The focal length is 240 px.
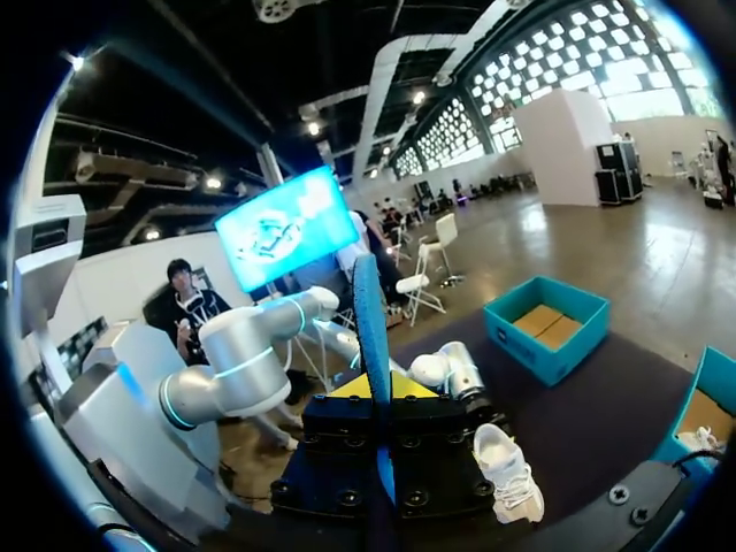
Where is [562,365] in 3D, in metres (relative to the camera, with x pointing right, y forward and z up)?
(0.494, 0.508, -0.228)

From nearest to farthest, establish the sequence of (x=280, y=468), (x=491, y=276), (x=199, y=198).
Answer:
(x=280, y=468), (x=491, y=276), (x=199, y=198)

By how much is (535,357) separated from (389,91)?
6.461 metres

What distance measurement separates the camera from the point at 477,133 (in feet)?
19.302

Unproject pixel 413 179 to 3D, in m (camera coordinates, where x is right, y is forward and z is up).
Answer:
(0.863, 6.697, 3.044)

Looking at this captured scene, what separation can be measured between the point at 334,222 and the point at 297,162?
5185 millimetres

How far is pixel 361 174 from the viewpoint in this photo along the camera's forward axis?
661.9cm

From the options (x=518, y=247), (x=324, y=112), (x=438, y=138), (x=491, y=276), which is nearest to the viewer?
(x=491, y=276)

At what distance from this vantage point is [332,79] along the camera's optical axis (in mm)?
3703

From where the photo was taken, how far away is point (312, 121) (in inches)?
190.15

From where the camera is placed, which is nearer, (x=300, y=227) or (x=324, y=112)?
(x=300, y=227)

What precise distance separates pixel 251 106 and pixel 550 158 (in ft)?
21.374

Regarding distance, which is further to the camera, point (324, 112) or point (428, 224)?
point (428, 224)

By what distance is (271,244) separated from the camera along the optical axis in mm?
1697

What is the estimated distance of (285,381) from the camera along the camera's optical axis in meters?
0.386

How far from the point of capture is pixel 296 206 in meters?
1.658

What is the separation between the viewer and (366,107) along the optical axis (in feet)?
15.862

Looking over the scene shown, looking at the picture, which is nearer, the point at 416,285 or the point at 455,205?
the point at 416,285

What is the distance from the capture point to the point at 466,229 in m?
5.380

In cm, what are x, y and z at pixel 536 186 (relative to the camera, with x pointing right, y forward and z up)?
(430.8, 548.9, 271.4)

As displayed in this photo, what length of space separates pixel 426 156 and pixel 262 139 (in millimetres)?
4823

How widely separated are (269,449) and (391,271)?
248.4cm

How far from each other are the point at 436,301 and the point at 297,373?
191.7 centimetres
